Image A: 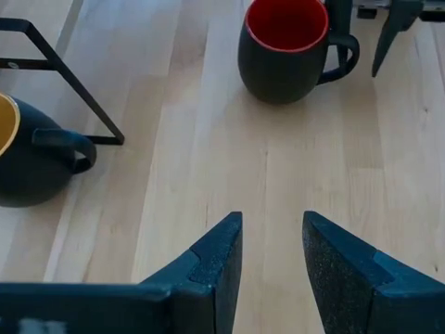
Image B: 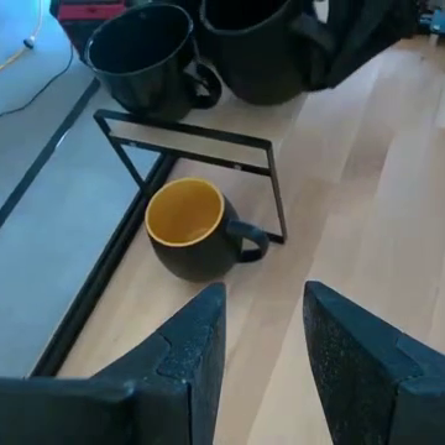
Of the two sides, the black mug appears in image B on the left.
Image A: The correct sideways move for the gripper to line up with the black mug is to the left.
